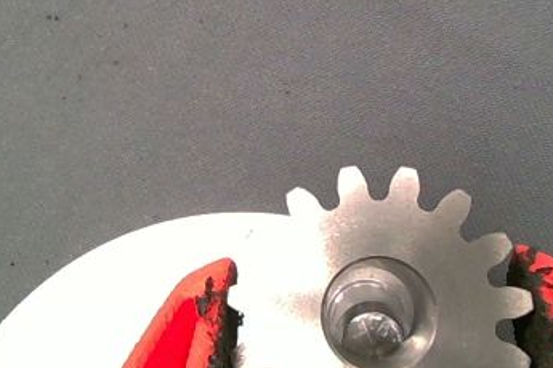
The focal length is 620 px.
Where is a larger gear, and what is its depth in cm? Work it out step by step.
Position in the image: (372, 320)
Edges: (244, 325), (496, 325)
Span in the image = 496 − 244 = 252 px
Actual span ≈ 3.3 cm
Depth = focal length × actual span ÷ span in the image = 620 × 3.3 ÷ 252 = 8.1 cm
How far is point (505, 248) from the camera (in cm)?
8.3
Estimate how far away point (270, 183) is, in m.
0.142
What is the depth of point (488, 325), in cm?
8.0
